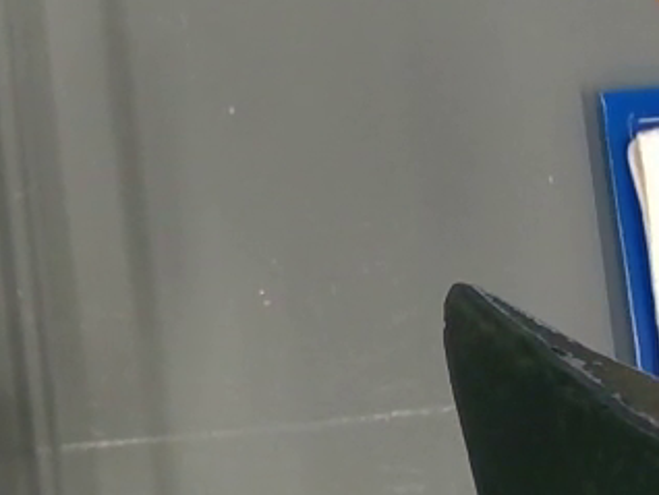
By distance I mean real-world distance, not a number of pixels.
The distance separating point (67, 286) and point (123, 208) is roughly 1.7 in.
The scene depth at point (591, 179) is 15.4 in.
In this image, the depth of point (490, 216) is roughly 15.1 in.
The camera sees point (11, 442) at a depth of 13.9 in.
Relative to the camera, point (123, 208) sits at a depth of 14.2 in.
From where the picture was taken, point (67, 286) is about 14.0 in away.
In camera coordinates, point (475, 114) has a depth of 15.1 in.
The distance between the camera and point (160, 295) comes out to 14.3 in.
